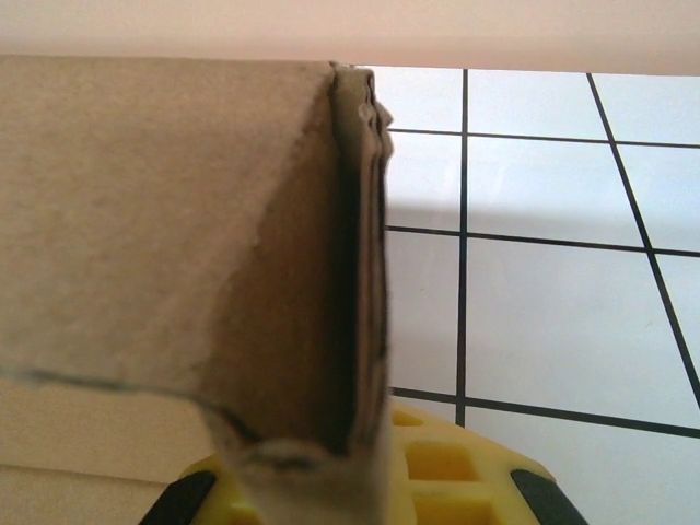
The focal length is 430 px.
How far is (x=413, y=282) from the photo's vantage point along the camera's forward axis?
0.752ft

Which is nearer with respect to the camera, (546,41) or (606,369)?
(606,369)

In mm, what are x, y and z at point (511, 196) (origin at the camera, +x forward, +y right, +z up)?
(267, 100, 44)

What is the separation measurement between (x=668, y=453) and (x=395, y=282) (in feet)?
0.444

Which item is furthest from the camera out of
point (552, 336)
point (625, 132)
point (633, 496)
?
point (625, 132)

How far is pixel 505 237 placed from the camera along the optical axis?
246 millimetres

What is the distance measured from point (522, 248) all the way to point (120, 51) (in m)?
0.422

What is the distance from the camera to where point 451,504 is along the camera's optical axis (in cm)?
5.7

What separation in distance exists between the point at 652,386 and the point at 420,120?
0.226m

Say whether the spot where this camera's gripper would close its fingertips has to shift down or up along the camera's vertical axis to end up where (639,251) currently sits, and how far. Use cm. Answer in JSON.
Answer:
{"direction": "up", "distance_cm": 4.3}

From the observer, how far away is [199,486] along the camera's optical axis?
61mm

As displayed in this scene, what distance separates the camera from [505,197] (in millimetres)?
267

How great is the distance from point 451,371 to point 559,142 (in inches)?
7.71

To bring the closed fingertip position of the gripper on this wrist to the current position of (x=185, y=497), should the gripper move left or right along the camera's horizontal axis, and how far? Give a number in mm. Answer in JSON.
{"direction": "left", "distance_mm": 24}

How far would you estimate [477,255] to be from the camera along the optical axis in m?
0.239

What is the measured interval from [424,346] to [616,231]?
13.5 centimetres

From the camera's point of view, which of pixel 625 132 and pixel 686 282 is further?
pixel 625 132

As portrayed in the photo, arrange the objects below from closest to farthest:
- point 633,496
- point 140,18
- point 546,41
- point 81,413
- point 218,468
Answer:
1. point 218,468
2. point 633,496
3. point 81,413
4. point 546,41
5. point 140,18

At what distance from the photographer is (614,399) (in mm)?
183

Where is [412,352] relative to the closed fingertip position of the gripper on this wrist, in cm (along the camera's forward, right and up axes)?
(11.0, 2.8, -0.6)

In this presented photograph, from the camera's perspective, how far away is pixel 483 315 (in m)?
0.214

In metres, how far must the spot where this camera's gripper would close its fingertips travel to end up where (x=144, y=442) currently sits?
0.123

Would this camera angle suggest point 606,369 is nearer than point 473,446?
No

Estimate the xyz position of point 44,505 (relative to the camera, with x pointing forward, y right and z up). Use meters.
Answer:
(0.164, -0.117, -0.091)

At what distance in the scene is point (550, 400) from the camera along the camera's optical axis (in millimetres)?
185

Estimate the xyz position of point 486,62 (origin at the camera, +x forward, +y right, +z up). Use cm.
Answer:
(37.3, 11.9, 17.7)

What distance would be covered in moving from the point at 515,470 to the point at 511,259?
18.7 cm
